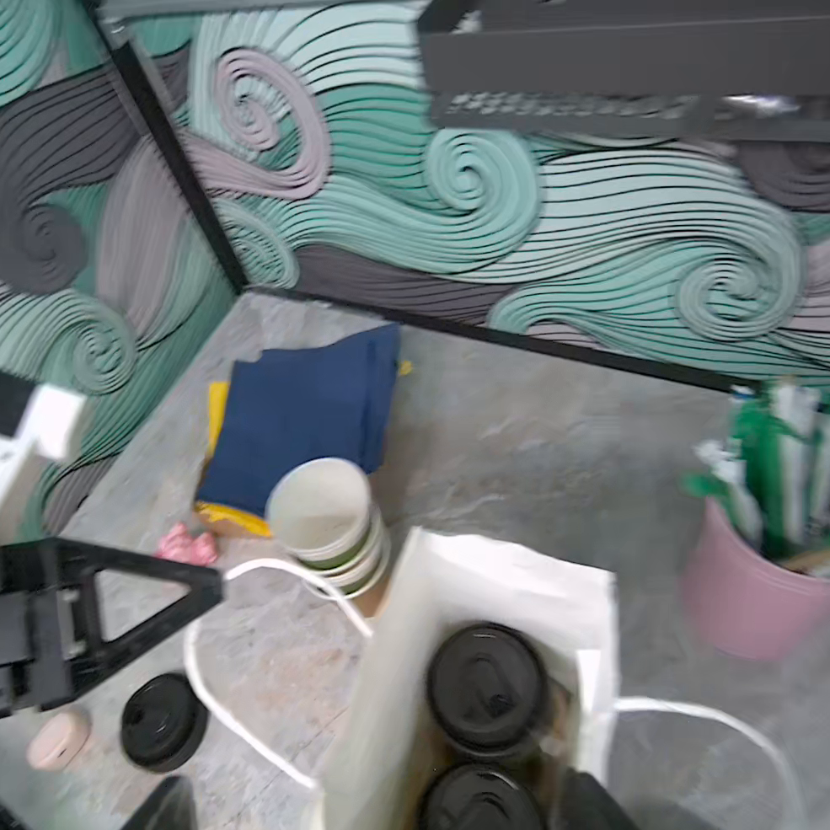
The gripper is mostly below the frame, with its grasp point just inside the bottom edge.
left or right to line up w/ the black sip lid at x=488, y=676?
right

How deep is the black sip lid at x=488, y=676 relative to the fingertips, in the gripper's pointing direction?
23.1cm

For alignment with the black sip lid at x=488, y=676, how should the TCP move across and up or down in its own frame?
8.2cm to the right; 20.1cm down

